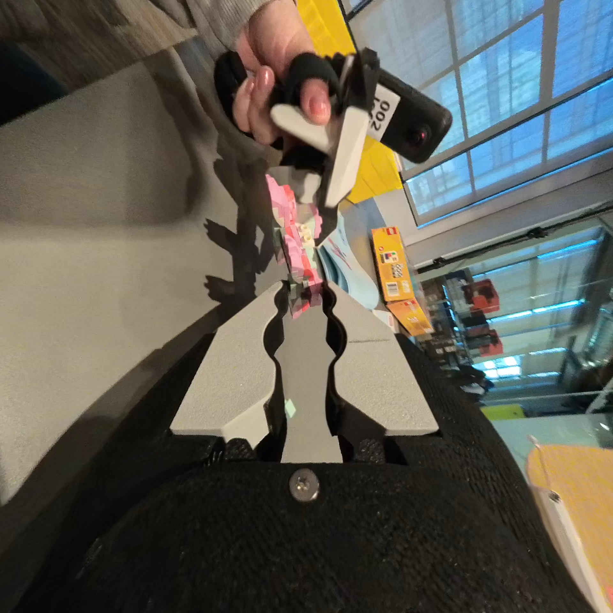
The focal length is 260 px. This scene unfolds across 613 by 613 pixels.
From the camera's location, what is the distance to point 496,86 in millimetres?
2348

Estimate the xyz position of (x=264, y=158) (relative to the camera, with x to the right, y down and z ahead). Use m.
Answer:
(-0.043, -0.153, 0.266)

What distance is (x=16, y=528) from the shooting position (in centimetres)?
7.3

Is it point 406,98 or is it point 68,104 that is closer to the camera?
point 68,104

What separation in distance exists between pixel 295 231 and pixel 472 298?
4.321m

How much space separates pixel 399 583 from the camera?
0.039 m

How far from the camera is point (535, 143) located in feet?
8.837

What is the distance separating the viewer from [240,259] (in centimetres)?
18.9

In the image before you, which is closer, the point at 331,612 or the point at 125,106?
the point at 331,612

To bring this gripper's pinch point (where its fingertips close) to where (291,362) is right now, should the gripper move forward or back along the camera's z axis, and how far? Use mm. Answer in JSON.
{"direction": "forward", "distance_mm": 53}

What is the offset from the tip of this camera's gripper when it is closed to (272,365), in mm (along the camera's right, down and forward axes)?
(-11, 32, -71)

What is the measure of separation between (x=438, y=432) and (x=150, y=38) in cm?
172.5

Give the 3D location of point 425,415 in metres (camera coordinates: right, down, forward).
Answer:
(0.031, 0.028, 0.067)

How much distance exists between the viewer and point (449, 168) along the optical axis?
2.939 metres

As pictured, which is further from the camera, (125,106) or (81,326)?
(125,106)

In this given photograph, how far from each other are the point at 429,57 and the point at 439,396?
3222mm

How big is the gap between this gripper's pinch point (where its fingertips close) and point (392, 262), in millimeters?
453

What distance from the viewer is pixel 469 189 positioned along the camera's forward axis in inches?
122.46

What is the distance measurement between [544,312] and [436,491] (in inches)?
254.05

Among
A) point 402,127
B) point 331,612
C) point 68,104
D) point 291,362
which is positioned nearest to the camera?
point 331,612

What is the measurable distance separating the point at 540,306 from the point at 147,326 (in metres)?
6.284

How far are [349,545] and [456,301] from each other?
3.967m

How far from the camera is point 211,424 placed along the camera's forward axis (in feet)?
0.213

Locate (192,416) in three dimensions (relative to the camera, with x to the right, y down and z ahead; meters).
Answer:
(-0.030, 0.029, 0.067)

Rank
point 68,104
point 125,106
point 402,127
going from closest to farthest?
point 68,104 < point 125,106 < point 402,127

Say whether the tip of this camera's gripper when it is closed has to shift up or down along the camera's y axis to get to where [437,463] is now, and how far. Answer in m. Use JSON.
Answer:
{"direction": "down", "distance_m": 0.048}

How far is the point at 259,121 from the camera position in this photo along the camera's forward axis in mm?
191
